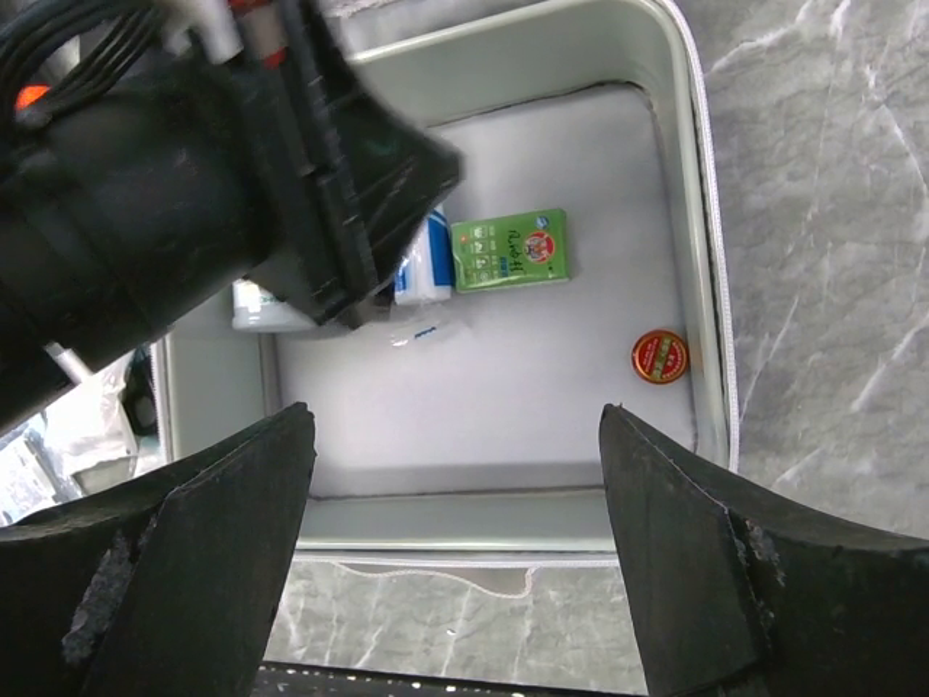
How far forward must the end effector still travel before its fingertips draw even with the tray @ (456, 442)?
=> 76 millimeters
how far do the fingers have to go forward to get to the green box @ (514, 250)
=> 136 millimeters
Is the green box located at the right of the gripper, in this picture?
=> Yes
